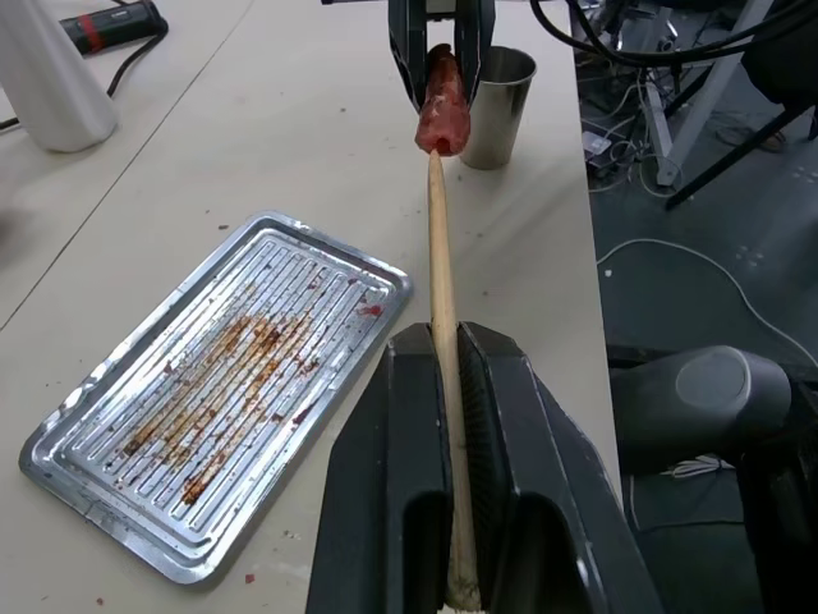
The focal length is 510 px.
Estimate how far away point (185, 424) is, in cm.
28.2
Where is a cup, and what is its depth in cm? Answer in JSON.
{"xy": [501, 77], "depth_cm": 40.4}
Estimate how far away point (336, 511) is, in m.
0.060
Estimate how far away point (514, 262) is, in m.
0.347
